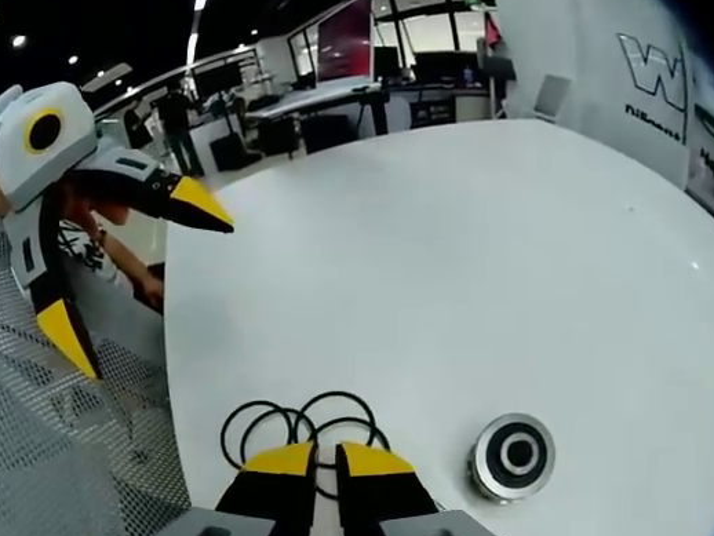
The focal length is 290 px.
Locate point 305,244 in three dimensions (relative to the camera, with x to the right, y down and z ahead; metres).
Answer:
(-0.049, -0.023, 0.275)

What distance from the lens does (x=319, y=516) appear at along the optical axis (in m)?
0.097

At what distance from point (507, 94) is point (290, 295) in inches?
96.24

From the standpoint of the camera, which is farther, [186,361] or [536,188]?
[536,188]

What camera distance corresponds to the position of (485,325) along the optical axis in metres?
0.176

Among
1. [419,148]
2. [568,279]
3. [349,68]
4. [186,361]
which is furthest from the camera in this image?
[349,68]

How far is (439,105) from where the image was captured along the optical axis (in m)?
1.838

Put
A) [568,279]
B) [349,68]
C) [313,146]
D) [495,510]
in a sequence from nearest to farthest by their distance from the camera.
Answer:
[495,510]
[568,279]
[349,68]
[313,146]

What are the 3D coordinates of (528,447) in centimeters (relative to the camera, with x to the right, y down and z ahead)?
(7.9, 7.5, 9.4)

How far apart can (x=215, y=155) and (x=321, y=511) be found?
3.941 m

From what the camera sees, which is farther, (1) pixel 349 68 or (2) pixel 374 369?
(1) pixel 349 68

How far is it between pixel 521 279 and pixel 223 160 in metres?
3.868

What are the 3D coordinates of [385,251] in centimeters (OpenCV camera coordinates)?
(2.4, -1.4, 24.9)

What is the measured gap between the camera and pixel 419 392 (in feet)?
0.479

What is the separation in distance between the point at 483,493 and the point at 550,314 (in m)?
0.132

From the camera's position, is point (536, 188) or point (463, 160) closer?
point (536, 188)

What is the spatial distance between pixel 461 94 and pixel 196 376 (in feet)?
7.743

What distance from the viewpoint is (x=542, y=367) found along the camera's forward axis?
144mm

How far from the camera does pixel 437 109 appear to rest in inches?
72.90

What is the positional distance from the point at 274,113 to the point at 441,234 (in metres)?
0.428

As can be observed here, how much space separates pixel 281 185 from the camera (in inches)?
16.48

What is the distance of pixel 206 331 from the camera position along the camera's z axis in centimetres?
19.8

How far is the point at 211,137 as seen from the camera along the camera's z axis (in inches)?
122.35
